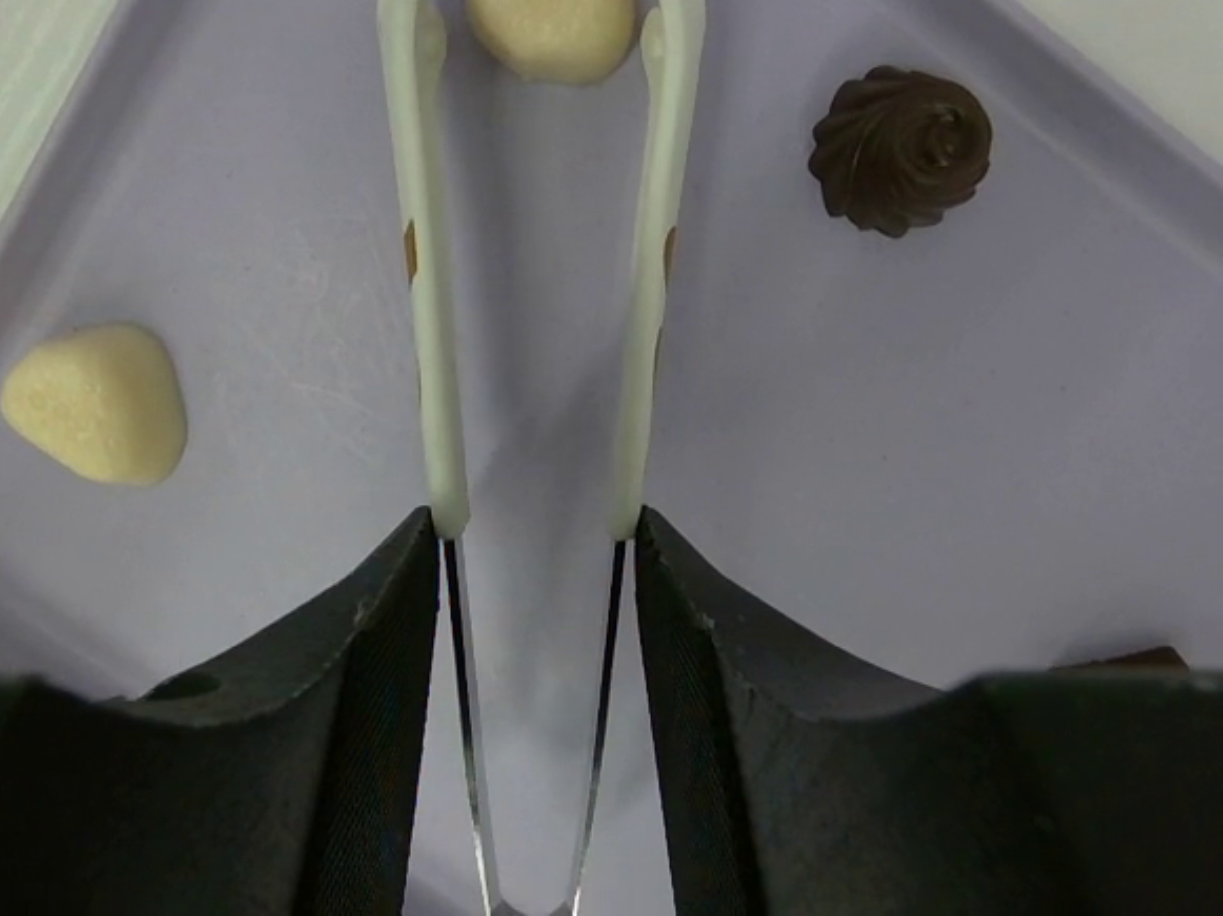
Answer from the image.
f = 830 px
Looking at the dark swirl, how wide is it?
A. 1.9cm
B. 3.0cm
C. 4.8cm
D. 1.2cm
-> B
How far apart, point to point, are the dark swirl at column 901, row 148 and the lavender tray at column 824, row 432?
A. 5.5cm
B. 11.4cm
-> A
The dark swirl and the lavender tray: which is further from the camera?
A. the lavender tray
B. the dark swirl
-> A
